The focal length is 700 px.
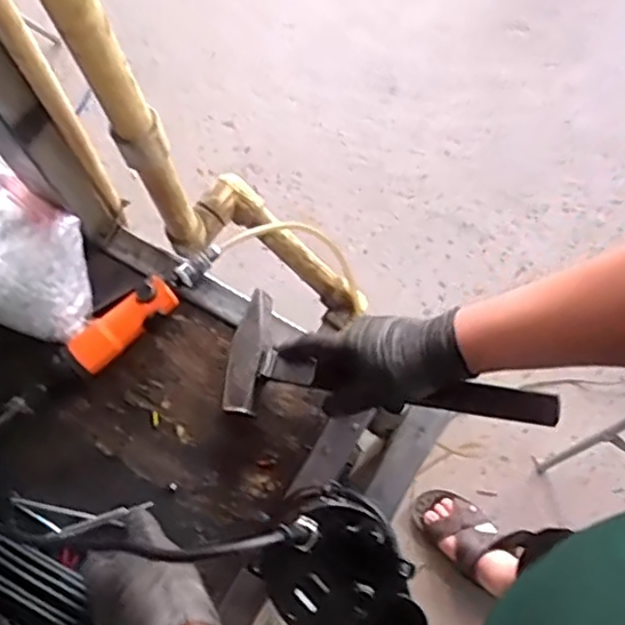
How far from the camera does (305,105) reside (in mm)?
1742

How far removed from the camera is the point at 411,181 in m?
1.694

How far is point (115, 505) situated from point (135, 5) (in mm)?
1437

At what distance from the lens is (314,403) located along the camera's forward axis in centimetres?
70.8

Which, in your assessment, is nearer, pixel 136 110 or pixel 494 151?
pixel 136 110

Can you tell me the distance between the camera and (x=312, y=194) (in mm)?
1684

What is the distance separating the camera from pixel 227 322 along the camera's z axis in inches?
28.95

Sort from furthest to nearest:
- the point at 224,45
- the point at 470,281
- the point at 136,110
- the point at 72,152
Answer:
1. the point at 224,45
2. the point at 470,281
3. the point at 72,152
4. the point at 136,110

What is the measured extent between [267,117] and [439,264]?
1.815 feet

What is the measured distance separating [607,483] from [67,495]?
117.5cm

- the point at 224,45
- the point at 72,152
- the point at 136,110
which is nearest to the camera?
the point at 136,110

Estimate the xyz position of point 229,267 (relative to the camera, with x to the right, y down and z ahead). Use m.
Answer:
(-0.195, -0.103, 1.627)

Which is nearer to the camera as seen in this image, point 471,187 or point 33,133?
point 33,133

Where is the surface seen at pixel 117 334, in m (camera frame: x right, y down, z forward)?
(-0.196, 0.022, 0.694)

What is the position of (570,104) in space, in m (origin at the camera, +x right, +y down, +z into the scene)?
(0.638, -0.513, 1.759)

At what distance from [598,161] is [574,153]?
0.059 m

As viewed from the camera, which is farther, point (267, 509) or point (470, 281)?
point (470, 281)

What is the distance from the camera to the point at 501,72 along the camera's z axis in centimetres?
181.0

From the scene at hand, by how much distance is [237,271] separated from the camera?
163.1 cm

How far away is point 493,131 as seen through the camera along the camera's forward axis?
175.3cm

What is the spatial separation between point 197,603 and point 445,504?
102.5 cm

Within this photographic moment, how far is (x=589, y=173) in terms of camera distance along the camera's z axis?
5.569 feet

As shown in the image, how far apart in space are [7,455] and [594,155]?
59.71 inches
